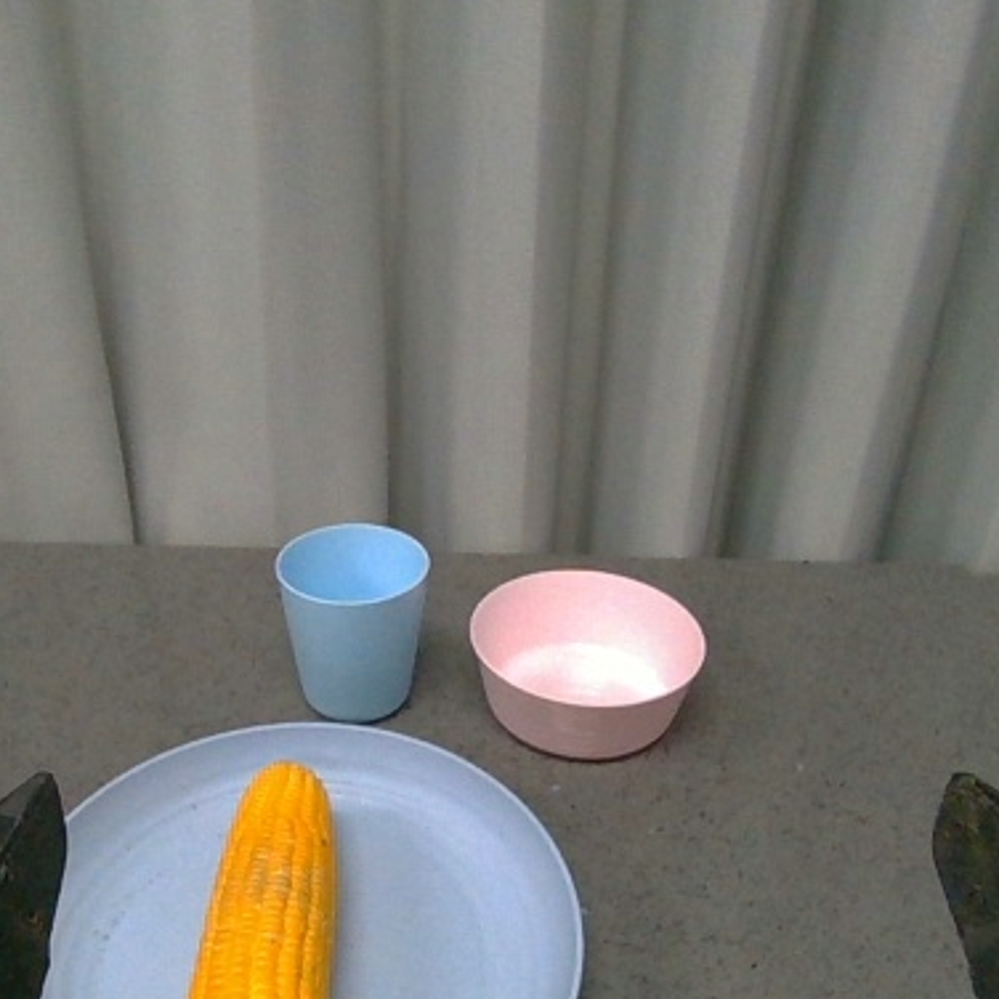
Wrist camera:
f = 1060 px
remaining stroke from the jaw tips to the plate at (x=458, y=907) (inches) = 9.2
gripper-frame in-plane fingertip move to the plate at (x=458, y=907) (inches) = 0.7 right, 10.9 down
